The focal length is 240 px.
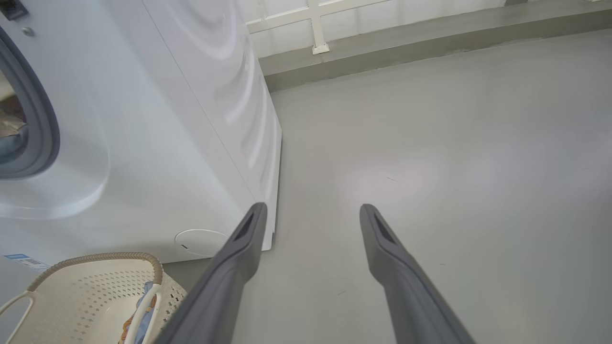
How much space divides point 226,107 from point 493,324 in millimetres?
490

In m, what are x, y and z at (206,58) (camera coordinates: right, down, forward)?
(-0.133, -0.148, 0.314)

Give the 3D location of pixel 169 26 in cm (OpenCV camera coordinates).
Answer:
(-14.5, -15.2, 24.6)

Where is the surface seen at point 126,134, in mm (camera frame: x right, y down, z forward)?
(-200, -40, 261)

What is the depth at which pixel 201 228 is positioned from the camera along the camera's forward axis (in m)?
0.40

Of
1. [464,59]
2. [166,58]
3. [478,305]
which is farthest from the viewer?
[464,59]

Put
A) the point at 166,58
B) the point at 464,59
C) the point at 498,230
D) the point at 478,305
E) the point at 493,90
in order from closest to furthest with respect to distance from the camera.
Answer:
the point at 166,58 < the point at 478,305 < the point at 498,230 < the point at 493,90 < the point at 464,59

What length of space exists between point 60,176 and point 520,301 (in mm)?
684

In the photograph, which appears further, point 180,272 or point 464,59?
point 464,59

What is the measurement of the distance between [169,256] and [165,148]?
29.4 cm

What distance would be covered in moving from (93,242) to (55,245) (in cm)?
8.7

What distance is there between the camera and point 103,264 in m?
0.41

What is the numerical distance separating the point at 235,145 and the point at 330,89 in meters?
0.63

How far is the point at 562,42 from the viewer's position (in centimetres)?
77.6

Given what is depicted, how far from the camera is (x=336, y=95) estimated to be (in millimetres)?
869

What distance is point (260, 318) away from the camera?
39.7cm

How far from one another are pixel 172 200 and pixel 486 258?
498 mm

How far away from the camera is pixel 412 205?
482 millimetres

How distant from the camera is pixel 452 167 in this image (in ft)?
1.72

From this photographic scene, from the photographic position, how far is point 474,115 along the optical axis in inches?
24.63

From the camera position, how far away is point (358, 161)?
23.86 inches

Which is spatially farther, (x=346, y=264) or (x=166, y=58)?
(x=346, y=264)

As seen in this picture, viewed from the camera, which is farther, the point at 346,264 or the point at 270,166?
the point at 270,166
